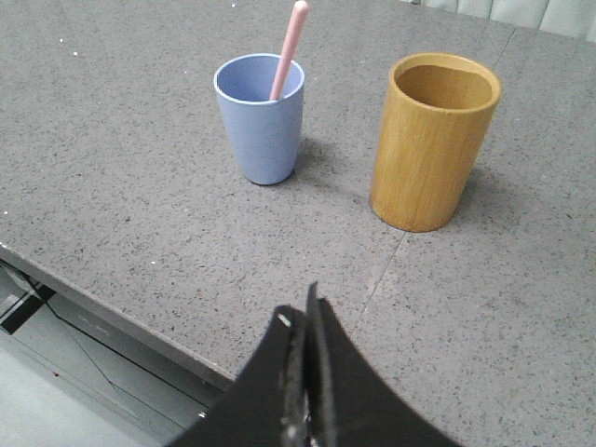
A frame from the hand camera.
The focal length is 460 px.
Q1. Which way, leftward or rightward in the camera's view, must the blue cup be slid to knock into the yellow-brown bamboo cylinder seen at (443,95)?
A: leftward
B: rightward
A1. B

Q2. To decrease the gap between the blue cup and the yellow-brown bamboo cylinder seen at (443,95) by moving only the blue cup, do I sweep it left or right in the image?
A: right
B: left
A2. A

